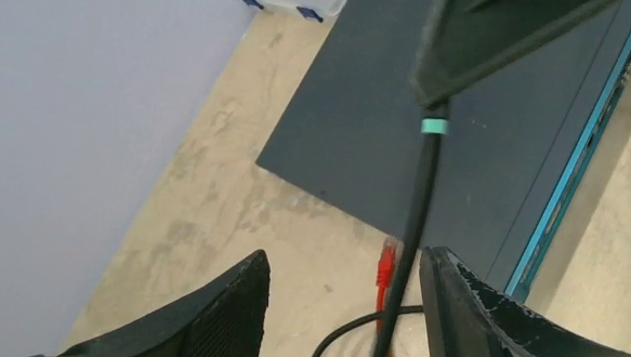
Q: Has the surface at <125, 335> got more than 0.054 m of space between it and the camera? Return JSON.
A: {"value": true}
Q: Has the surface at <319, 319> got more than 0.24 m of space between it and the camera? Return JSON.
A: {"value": true}
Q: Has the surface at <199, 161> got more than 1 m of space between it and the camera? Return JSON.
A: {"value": false}
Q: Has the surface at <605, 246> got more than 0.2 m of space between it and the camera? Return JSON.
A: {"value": true}
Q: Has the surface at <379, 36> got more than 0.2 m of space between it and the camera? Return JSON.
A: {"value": true}
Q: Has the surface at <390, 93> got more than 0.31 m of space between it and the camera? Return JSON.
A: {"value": true}
